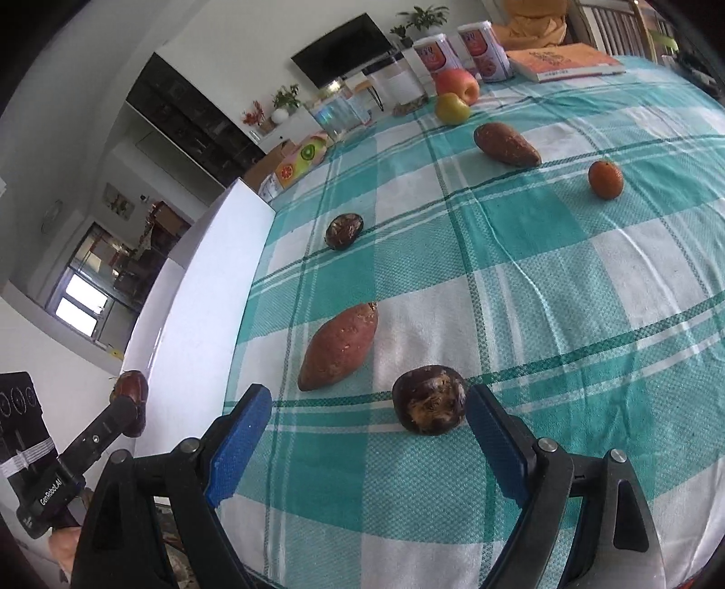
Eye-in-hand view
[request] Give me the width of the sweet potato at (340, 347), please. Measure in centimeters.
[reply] Around 3.9 cm, I'd say.
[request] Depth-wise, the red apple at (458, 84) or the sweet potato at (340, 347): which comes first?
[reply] Looks like the sweet potato.
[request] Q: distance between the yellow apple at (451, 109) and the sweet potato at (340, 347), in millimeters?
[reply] My estimate is 331 mm.
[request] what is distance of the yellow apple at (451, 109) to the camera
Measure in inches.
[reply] Roughly 11.2 in.
